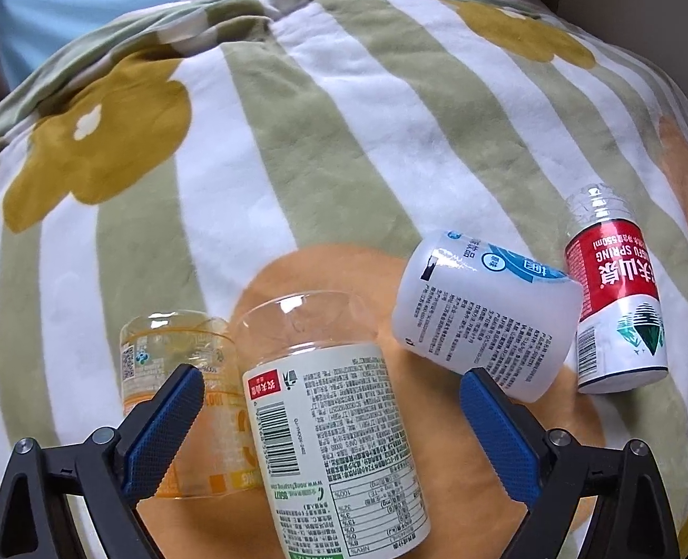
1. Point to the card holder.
I can't spot any card holder.
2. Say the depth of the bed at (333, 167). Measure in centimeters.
~22.0 centimeters
